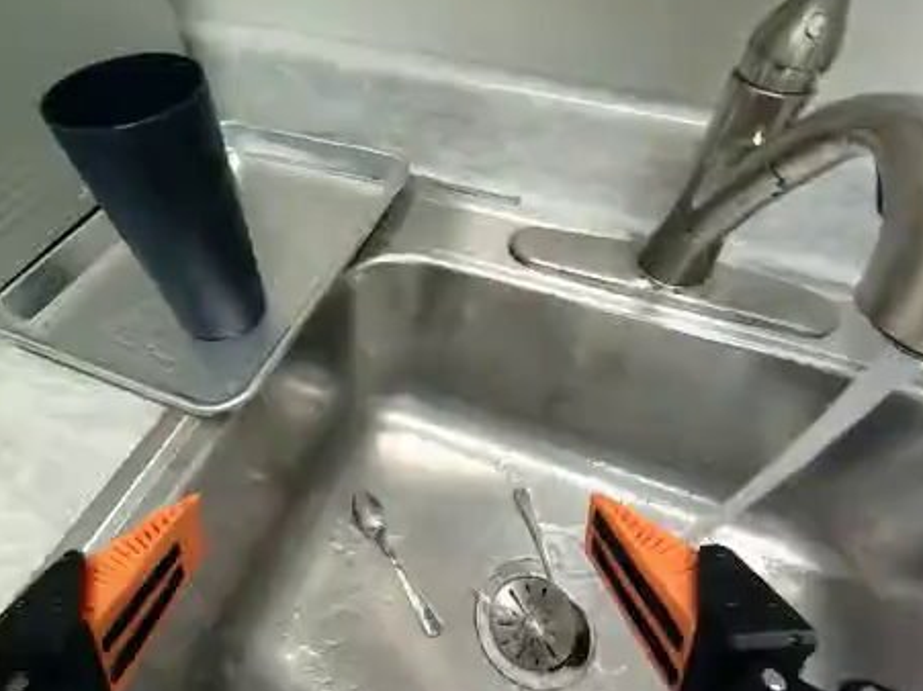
Putting the drain into the spot the dark cup currently occupies means moving it which way in the image, left or right?
left
Suppose a haze effect is added that grows stronger toward the bottom of the picture; which of the dark cup or the drain looks hazier?
the drain
Which vertical rule-of-thirds line is the metal tray at (82, 307) nearer to: right or left?
left
If someone meant to list the dark cup and the drain from left to right but mistakenly went right to left, which would they name first, the drain or the dark cup?
the drain
